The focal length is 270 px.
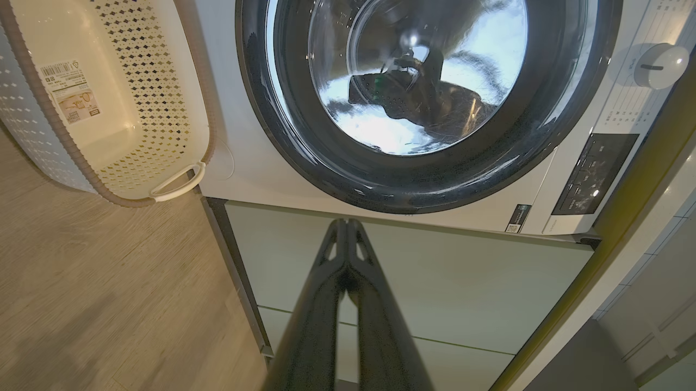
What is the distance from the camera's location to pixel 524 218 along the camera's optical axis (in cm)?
47.0

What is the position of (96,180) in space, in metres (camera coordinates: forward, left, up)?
(0.296, 0.290, 0.011)

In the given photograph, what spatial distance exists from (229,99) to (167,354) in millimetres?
596

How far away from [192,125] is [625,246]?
30.83 inches

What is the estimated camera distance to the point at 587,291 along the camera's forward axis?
1.646 ft

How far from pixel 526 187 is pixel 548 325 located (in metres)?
0.399

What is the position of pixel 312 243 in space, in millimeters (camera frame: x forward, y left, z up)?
(626, 83, -127)

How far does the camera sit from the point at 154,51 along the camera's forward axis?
1.359ft

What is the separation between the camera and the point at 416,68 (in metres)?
0.397

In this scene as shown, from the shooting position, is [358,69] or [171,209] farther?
[171,209]

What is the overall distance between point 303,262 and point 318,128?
367 millimetres

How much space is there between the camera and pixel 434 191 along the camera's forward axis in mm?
437

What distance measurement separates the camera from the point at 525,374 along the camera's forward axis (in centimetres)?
67.5

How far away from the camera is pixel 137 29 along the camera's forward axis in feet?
1.293

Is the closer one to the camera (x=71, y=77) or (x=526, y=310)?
(x=71, y=77)

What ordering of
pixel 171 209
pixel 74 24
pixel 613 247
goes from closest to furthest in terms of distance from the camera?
pixel 74 24, pixel 613 247, pixel 171 209

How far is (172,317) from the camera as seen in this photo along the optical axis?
0.606 meters

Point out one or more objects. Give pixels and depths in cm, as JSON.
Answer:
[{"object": "door", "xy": [305, 147], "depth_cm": 45.0}]
